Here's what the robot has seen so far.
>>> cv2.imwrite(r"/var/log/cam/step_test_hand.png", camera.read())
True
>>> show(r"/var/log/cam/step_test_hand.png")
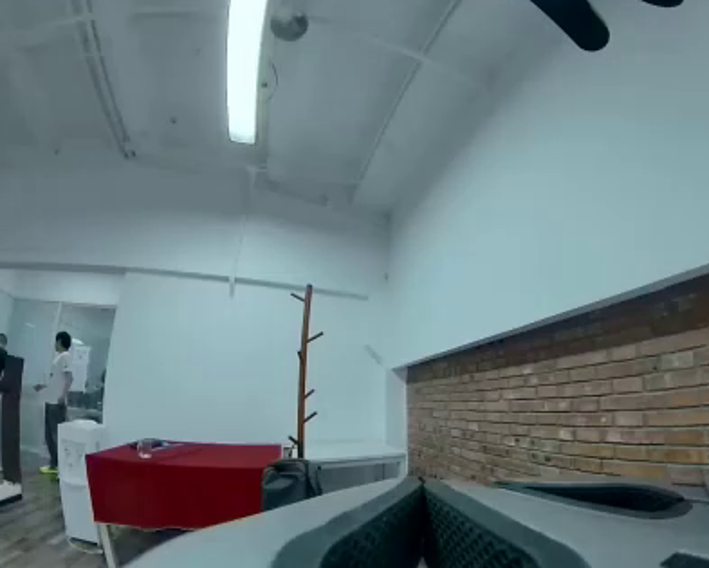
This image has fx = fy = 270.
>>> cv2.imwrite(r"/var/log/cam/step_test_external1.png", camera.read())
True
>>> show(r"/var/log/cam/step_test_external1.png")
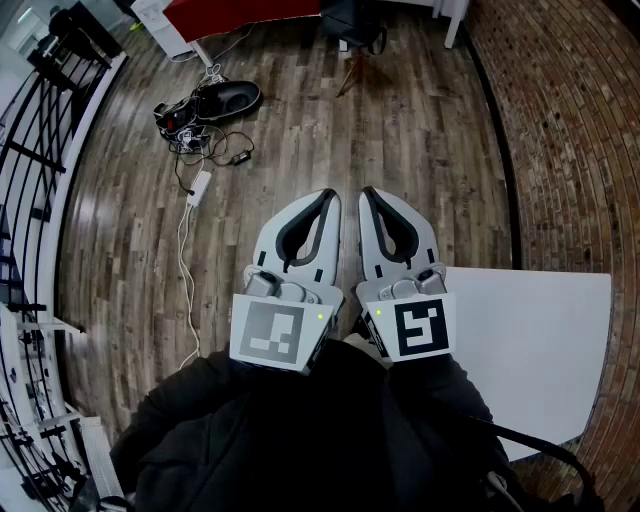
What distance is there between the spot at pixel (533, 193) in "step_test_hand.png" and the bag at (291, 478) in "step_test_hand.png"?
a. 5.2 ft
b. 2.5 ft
a
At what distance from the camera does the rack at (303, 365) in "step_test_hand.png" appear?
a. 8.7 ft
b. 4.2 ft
b
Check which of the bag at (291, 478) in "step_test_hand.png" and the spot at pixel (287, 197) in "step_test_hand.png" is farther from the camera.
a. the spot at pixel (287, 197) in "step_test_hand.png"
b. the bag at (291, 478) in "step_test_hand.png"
a
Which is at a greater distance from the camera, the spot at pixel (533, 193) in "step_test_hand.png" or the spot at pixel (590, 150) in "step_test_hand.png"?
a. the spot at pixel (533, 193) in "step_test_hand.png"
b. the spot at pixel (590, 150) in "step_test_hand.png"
a
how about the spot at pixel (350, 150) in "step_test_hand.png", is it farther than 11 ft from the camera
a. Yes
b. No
b
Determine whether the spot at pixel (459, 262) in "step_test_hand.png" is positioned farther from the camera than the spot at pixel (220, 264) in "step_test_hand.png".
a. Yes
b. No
b
